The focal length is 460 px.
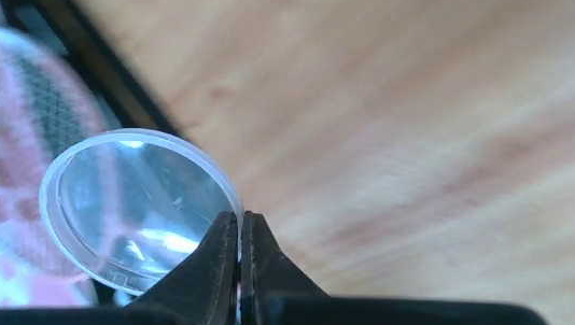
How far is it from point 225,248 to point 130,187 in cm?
5.9

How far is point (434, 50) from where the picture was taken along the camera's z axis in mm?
216

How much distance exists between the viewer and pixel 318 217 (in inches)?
10.66

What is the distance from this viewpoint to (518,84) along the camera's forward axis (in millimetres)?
206

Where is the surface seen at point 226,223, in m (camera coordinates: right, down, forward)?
(-0.017, 0.017, 0.125)

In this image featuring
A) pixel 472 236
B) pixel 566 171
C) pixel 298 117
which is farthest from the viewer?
pixel 298 117

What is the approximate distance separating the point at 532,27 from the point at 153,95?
215 mm

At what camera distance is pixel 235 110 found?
275mm

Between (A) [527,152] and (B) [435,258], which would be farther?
(B) [435,258]

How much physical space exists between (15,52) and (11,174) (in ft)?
0.345

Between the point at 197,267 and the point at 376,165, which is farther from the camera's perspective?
the point at 376,165

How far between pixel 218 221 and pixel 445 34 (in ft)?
0.470

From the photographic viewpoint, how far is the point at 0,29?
11.47 inches

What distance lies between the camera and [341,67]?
0.781 ft

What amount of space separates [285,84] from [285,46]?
0.020 m

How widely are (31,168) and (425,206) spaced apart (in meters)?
0.280

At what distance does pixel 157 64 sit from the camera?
0.292m

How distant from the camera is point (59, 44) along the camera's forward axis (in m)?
0.305

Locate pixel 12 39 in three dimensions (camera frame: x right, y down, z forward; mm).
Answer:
(-182, -82, 288)

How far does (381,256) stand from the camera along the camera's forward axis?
0.260 m

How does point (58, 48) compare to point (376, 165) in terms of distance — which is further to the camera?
point (58, 48)

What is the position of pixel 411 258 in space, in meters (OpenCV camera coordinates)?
(0.065, 0.051, 0.252)

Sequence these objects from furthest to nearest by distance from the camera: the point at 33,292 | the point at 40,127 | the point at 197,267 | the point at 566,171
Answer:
the point at 33,292 > the point at 40,127 > the point at 566,171 > the point at 197,267
